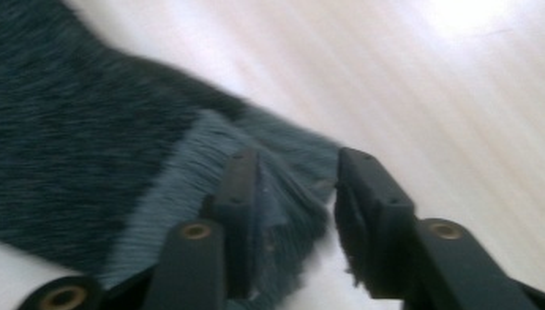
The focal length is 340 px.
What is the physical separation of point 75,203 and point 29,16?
100 mm

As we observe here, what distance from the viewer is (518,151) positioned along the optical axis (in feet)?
0.644

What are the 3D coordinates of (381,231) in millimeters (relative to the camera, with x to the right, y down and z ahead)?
(23, 17, 75)

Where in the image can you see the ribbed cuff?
(264, 192)

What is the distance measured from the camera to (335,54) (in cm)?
19.2

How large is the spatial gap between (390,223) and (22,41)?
0.192 meters

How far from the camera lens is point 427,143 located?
7.50 inches

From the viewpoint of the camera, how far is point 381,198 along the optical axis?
0.076 meters

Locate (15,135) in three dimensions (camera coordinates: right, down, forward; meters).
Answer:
(-0.123, -0.009, 0.160)

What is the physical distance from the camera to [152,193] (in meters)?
0.163

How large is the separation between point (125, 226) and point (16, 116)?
7.6 cm

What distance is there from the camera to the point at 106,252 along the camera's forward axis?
5.95 inches

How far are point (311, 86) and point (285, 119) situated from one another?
25 millimetres

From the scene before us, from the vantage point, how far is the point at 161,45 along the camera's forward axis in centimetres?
18.0

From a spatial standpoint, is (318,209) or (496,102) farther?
(496,102)

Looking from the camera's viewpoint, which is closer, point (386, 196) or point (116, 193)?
point (386, 196)

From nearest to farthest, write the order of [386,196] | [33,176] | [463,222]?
[386,196] < [33,176] < [463,222]

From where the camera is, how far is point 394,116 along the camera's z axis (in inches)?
7.50
